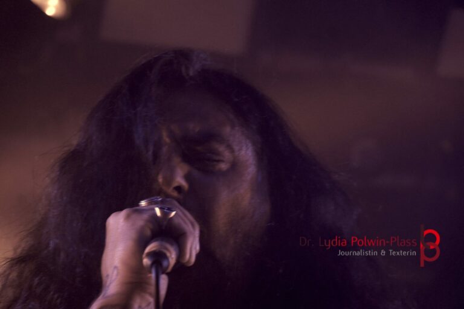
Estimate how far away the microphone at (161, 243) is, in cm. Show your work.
Edges: (157, 196), (162, 272)
Actual size parallel to the image plane: about 7.0 cm
Apparent size = sqrt((162 - 157)^2 + (272 - 196)^2) = 76 px
Focal length: about 2100 px
Distance from the camera = focal length * actual size / apparent size = 2100 * 7.0 / 76 = 193.4 cm
